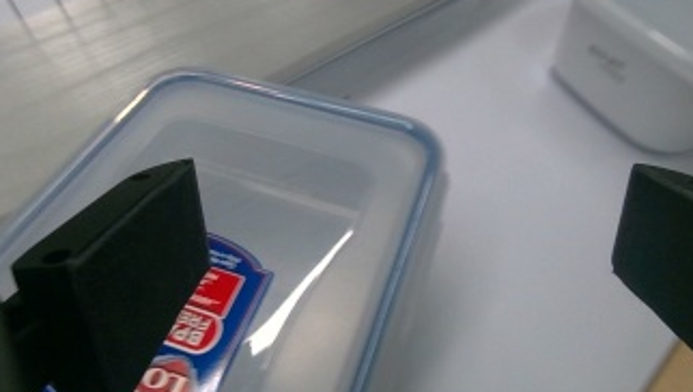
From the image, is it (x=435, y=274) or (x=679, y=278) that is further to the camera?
(x=435, y=274)

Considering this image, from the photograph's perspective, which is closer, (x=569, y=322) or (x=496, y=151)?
(x=569, y=322)

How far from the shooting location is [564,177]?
247 mm

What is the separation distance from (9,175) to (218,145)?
12.5cm

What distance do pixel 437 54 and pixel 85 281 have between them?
285mm

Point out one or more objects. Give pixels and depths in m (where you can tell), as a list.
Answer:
- white two-level wire rack (140,76)
- red-blue label (227,309)
- white lidded container (689,37): 0.221 m

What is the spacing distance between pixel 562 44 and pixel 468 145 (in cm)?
9.6

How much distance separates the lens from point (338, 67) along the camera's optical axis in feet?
0.994

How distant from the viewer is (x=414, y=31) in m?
0.328

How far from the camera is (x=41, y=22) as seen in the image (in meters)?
0.307

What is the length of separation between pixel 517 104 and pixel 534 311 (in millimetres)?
137

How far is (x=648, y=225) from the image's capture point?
0.083m

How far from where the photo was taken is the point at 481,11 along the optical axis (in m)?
0.345

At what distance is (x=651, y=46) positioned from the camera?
225 millimetres

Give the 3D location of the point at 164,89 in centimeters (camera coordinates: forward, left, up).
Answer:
(18.5, 7.0, 4.1)

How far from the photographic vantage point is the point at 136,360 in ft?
0.259

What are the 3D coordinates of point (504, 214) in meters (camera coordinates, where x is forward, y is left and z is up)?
(0.232, -0.081, -0.009)

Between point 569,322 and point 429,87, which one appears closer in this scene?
point 569,322
